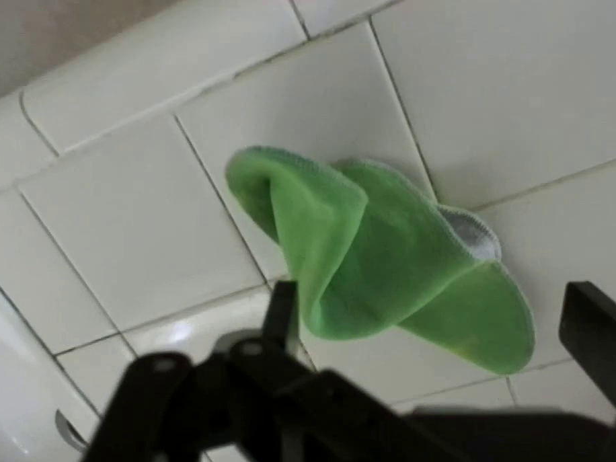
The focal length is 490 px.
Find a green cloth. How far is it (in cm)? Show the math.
Pixel: (393, 254)
Edges: (364, 336), (397, 172)
Apparent size = √((397 − 364)² + (336 − 172)²) = 167 px
Real size ≈ 8.4 cm
Distance from the camera = focal length × real size ÷ apparent size = 490 × 8.4 ÷ 167 = 24.6 cm
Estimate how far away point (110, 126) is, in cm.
26.5
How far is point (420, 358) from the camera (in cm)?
30.8
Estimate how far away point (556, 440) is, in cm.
8.8
